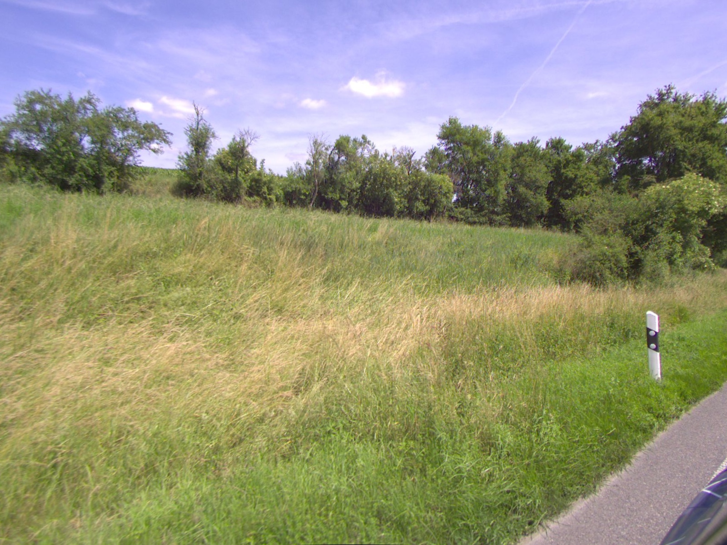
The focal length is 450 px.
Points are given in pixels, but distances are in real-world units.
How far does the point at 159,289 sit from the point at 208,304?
31.4 inches

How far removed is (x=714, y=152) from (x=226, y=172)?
33.4m

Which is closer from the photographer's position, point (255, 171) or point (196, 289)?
point (196, 289)

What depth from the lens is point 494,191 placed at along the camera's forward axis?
1668 inches

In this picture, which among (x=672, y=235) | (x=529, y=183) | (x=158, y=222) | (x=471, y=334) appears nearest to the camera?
(x=471, y=334)

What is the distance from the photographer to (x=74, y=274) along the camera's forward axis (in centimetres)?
644

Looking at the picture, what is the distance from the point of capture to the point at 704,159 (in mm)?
34631

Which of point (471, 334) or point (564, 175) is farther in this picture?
point (564, 175)

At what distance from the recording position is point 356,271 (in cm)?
992

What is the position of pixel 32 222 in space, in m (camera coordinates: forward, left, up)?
(7.37, 5.50, 0.80)

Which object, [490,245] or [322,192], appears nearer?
[490,245]

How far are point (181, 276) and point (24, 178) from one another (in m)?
19.5

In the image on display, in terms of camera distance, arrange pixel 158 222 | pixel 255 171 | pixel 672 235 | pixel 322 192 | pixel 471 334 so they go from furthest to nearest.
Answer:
pixel 322 192 → pixel 255 171 → pixel 672 235 → pixel 158 222 → pixel 471 334

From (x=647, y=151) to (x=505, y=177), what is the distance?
14.6 metres

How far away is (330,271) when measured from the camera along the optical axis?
10126mm

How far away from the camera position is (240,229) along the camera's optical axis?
9565mm

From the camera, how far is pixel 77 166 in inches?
841

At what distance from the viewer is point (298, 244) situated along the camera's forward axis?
35.2 feet

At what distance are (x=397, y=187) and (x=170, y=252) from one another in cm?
2810

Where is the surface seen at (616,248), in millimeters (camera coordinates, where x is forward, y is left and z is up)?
(17479, -9670, 894)

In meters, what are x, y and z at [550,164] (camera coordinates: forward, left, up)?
(51.07, -21.00, 11.75)

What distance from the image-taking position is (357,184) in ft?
106

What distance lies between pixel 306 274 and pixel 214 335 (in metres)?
3.58
